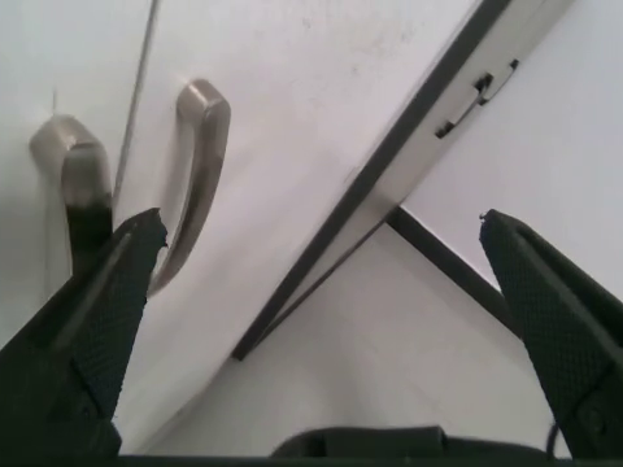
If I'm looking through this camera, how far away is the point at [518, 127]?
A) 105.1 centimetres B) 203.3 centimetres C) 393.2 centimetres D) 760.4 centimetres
A) 105.1 centimetres
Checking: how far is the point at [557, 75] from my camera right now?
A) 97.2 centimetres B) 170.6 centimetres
A) 97.2 centimetres
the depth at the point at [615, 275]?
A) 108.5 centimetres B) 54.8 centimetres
A) 108.5 centimetres
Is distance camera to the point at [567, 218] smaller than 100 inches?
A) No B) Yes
B) Yes
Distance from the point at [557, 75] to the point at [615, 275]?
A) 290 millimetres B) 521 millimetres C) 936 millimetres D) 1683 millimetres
B) 521 millimetres
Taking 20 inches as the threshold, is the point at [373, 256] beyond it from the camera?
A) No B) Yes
B) Yes
